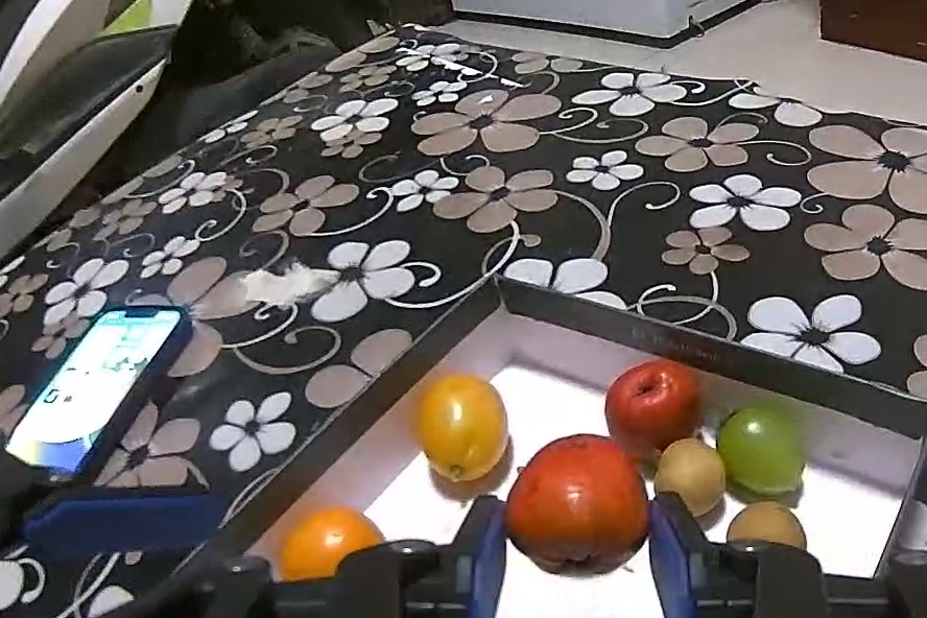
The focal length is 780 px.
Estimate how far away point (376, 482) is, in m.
0.273
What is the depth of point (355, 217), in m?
0.448
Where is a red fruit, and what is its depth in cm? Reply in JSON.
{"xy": [578, 504], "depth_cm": 13.5}
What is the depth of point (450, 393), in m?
0.269
